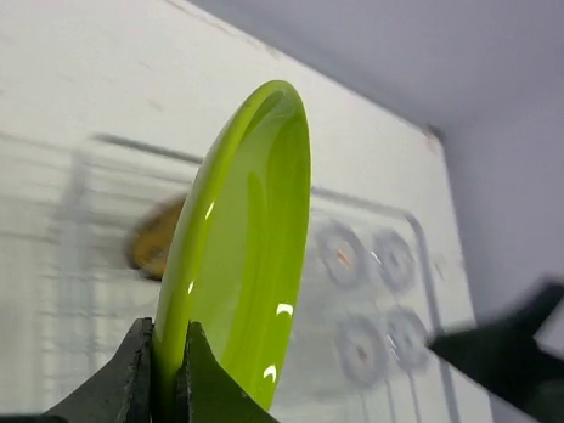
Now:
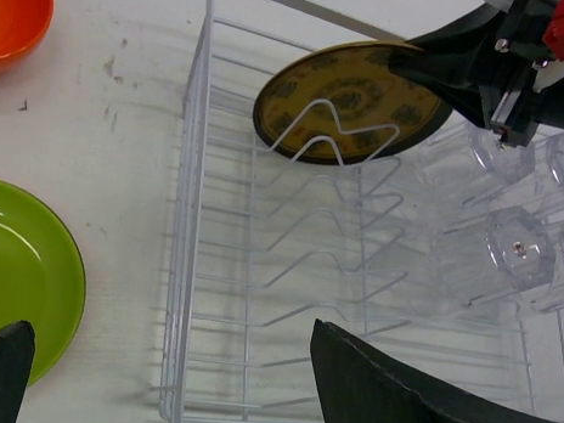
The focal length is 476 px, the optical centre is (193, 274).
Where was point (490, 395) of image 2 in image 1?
out of view
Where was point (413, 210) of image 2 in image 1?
hidden
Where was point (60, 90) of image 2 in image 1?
out of view
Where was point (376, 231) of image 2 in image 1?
hidden
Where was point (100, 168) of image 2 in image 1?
out of view
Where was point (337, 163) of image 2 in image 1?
hidden
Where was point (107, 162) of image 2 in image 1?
out of view
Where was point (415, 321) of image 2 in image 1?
hidden
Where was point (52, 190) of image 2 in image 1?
out of view
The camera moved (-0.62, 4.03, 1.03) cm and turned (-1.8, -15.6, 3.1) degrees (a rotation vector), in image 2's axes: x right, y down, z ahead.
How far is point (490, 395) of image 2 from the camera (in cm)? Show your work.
Match in image 1: out of view, so can't triangulate
Depth by eye ≈ 45.3 cm
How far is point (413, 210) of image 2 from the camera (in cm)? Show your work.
Match in image 1: hidden, so can't triangulate
Depth by eye ≈ 47.4 cm
